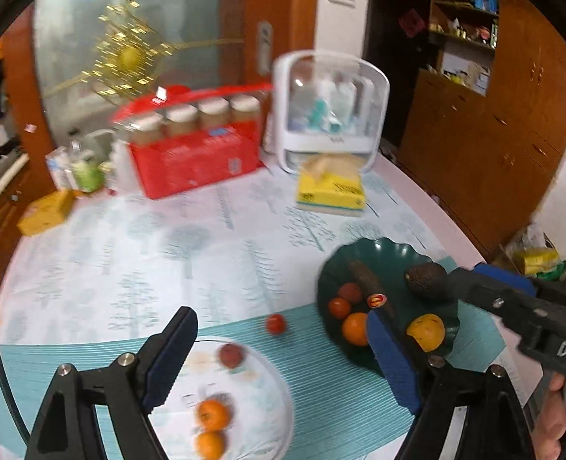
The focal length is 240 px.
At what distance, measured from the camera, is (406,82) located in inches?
69.60

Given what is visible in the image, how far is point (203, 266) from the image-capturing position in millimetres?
371

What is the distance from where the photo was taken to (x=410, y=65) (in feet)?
5.38

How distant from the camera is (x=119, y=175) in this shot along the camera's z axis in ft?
1.60

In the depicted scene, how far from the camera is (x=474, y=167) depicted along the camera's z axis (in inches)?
51.22

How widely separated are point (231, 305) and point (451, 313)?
13.39 inches

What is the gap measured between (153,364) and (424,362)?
100 millimetres

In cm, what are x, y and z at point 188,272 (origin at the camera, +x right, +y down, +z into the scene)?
(-15.0, 6.6, 36.0)

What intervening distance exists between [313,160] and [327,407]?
1.309ft

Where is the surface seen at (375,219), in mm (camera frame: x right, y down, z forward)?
(191, -23, 475)

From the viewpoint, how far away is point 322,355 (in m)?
0.28

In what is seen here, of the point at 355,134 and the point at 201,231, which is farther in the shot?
the point at 355,134

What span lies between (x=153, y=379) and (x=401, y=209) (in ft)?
1.83

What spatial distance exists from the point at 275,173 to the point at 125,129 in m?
0.36

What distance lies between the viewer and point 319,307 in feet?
0.99

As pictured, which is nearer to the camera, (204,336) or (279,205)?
(204,336)

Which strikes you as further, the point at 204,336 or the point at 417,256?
the point at 417,256

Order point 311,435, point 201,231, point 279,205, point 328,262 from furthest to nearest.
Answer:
point 279,205
point 201,231
point 328,262
point 311,435

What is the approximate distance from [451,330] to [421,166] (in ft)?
6.38

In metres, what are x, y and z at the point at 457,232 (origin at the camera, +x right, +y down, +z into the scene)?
(0.415, -0.002, 0.467)

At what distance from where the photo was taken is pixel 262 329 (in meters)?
0.30

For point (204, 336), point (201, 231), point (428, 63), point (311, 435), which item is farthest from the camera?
point (428, 63)

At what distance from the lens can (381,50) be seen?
190.3cm
